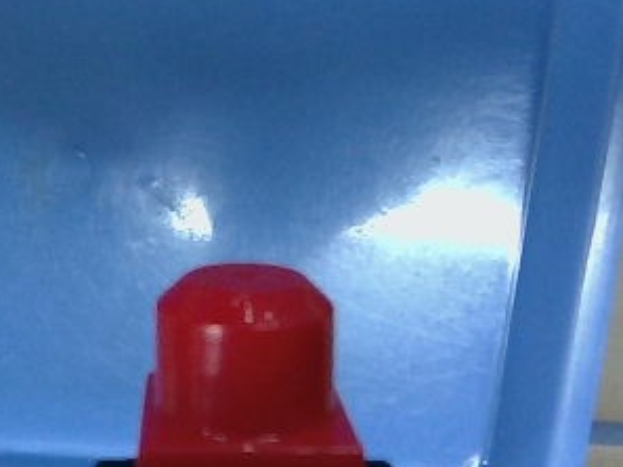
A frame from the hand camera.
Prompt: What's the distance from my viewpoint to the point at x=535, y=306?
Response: 37.8 centimeters

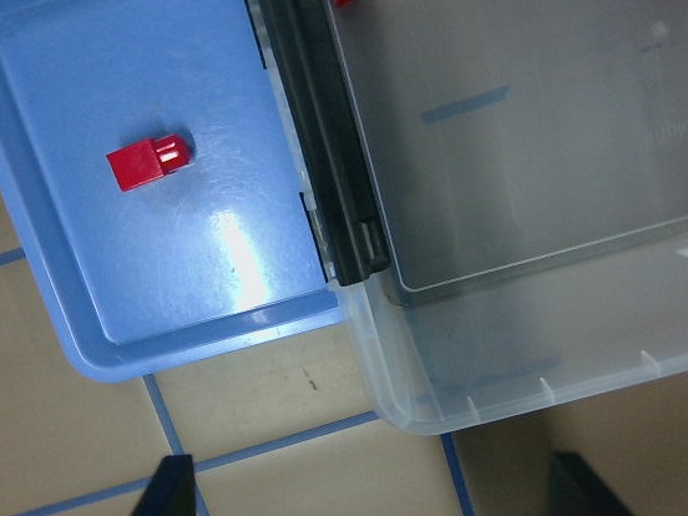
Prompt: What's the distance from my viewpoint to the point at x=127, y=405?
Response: 51.5 centimeters

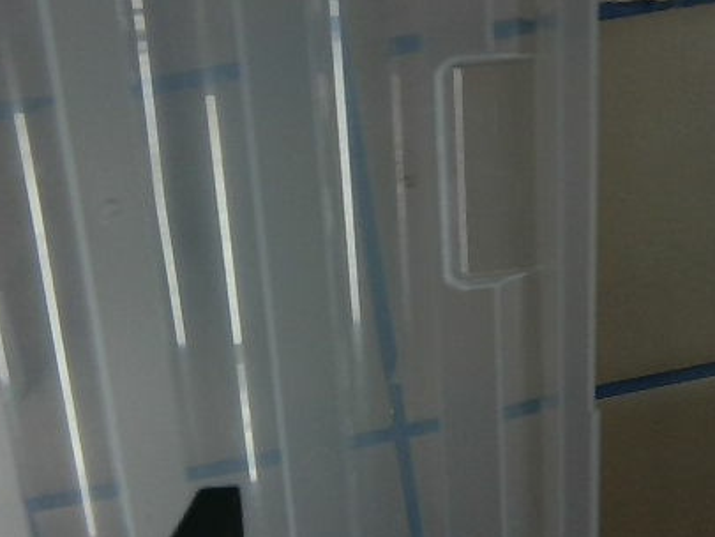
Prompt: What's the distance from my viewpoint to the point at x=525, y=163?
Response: 47.2 centimeters

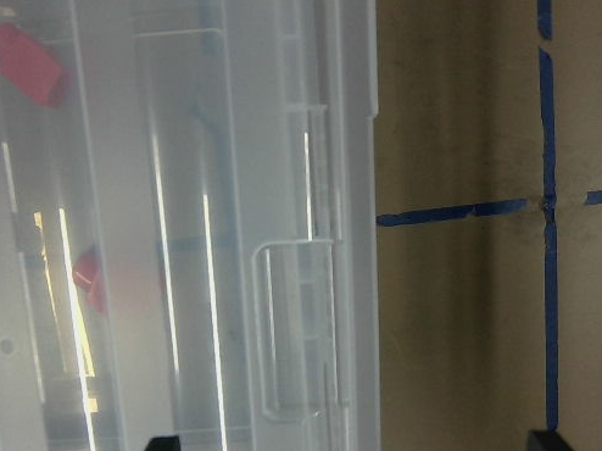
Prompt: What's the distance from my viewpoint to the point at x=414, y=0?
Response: 40.1 centimeters

